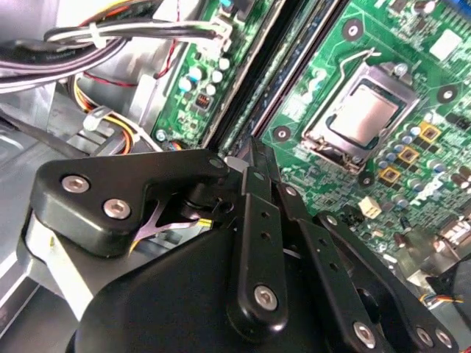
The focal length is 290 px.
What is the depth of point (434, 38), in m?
0.167
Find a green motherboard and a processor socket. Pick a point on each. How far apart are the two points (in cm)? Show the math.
Green motherboard: at (210, 76), depth: about 18.1 cm
Processor socket: at (350, 126), depth: about 19.2 cm
Offset in the image plane: about 9.7 cm
Depth offset = 19.2 - 18.1 = 1.1 cm
Distance = sqrt(offset in the image plane^2 + depth offset^2) = sqrt(9.7^2 + 1.1^2) = 9.8 cm
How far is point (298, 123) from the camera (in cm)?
19.9
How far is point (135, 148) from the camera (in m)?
0.228
